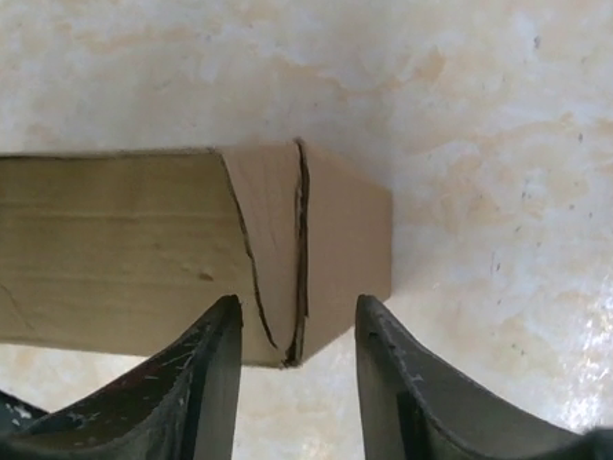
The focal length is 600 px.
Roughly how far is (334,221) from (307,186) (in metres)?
0.035

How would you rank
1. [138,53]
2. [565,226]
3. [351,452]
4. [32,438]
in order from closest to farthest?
[32,438] → [565,226] → [351,452] → [138,53]

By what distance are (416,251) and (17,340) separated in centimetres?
21.3

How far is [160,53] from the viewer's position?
1.244 feet

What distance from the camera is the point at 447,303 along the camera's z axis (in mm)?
330

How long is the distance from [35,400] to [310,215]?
0.312 meters

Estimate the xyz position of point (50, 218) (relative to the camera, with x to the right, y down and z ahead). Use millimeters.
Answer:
(-78, -4, 182)

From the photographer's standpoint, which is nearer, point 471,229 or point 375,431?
point 375,431

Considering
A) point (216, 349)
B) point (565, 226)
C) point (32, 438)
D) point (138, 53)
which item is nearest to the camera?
point (32, 438)

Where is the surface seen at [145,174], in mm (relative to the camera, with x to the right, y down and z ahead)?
(-46, -16, 170)

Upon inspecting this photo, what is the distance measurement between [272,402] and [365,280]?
13.2 centimetres

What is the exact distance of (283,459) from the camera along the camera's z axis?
355mm

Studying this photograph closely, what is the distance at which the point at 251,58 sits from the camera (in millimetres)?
362

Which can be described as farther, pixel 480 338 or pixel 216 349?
pixel 480 338

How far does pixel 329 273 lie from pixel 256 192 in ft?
0.195

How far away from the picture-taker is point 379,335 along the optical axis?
0.368ft

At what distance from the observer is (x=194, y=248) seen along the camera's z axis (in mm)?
170

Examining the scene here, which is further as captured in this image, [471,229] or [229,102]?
[229,102]

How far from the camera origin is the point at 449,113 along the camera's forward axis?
0.331m

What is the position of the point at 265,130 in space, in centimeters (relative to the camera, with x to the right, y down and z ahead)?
(-2.5, -6.0, 36.0)

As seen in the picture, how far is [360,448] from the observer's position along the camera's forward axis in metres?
0.343

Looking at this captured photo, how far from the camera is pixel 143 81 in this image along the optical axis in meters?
0.382

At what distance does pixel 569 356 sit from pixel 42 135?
355 mm
